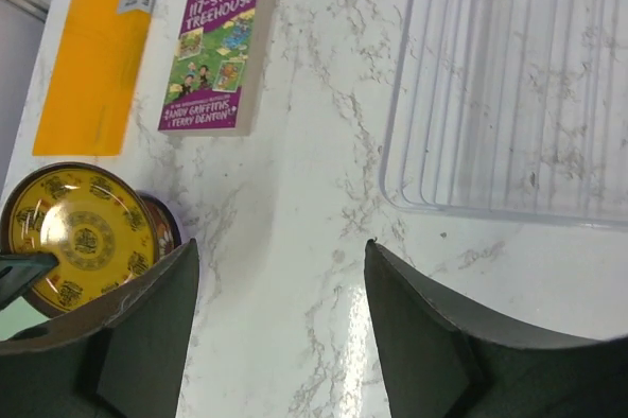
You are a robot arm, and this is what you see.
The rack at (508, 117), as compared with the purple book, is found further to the right in the image.
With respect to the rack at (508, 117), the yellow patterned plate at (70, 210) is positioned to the left in the frame.
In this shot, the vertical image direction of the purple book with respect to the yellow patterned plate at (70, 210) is up.
